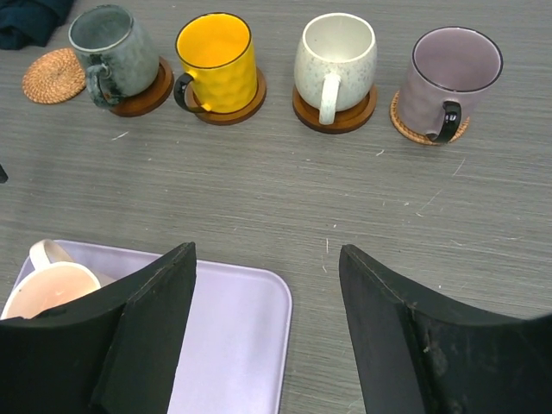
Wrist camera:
Q: Moving forward 20 cm along where it's aimed, does the hand stay short of the dark wood coaster near (145,93)? Return a boolean.
A: true
Q: Does the grey-green cup near (110,53) appear on the left or right relative to the tool tip?
A: left
Q: Which way must you shift to be aligned with the cork coaster near (413,135): left or right?
A: right
Q: Robot self-check: advance 40 cm in gripper direction; still short of the cork coaster near (413,135)? Return a boolean.
A: false
Q: whats the distance to the purple cup near (448,78) from the gripper fingers
(Unit: cm)
A: 36.2 cm
Q: What depth would a depth sensor at the camera report for the grey-green cup near (110,53)? (Unit: cm)
A: 39.2 cm
